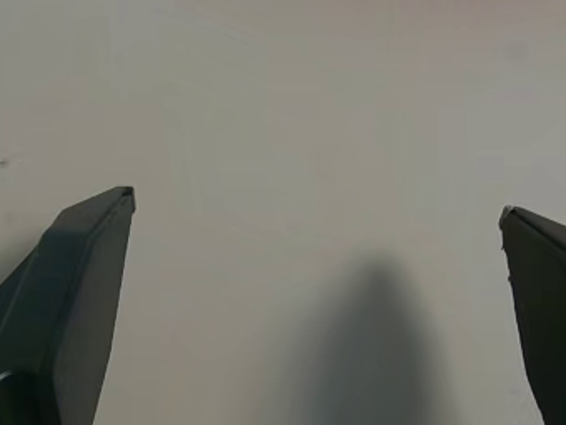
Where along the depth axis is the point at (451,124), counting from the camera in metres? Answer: 0.171 meters
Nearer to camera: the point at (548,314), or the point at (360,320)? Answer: the point at (548,314)
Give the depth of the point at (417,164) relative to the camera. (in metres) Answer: 0.163 meters
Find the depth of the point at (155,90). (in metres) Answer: 0.172 meters
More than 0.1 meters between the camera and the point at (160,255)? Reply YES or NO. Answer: YES
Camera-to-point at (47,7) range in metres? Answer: 0.187 meters
